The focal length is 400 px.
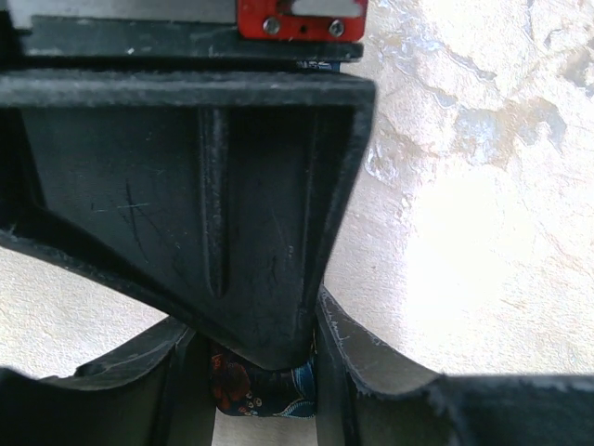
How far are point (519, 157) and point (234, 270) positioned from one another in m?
0.139

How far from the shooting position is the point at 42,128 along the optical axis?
2.49 inches

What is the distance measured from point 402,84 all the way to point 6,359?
0.191m

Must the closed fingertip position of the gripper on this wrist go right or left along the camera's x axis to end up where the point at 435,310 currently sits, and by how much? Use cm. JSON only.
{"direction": "right", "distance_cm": 6.5}

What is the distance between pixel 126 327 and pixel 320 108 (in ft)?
0.406

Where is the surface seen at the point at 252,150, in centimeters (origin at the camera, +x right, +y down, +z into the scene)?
(-0.8, -1.3, 7.0)

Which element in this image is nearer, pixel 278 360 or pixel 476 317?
pixel 278 360

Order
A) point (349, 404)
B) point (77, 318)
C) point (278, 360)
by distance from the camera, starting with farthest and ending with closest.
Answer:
1. point (77, 318)
2. point (278, 360)
3. point (349, 404)

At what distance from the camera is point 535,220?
163mm

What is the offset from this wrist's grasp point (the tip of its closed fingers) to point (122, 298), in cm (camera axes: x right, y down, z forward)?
(-5.6, 0.4, 0.4)

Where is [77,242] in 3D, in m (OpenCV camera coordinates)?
(-0.040, 0.004, 0.072)

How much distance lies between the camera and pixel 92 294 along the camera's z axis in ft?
0.498

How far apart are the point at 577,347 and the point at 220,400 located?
13.7 centimetres

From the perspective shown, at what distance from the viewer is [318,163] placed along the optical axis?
0.072 meters

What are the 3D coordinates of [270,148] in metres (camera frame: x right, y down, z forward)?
(-0.005, -0.013, 0.070)

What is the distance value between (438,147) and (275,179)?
114 mm

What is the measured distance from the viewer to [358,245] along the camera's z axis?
0.159 metres

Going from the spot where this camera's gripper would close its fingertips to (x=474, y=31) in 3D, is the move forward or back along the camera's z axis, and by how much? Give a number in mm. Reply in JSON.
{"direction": "forward", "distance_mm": 27}

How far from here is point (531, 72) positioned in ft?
0.567

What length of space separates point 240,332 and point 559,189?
0.146 m

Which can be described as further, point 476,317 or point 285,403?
point 476,317

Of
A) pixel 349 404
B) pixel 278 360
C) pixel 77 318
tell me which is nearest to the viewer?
pixel 349 404

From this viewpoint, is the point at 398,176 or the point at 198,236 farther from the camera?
the point at 398,176

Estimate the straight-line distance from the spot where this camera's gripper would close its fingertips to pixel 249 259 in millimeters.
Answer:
68

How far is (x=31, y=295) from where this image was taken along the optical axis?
15.1 cm

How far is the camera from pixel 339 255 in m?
0.158

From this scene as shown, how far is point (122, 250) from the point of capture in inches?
3.02
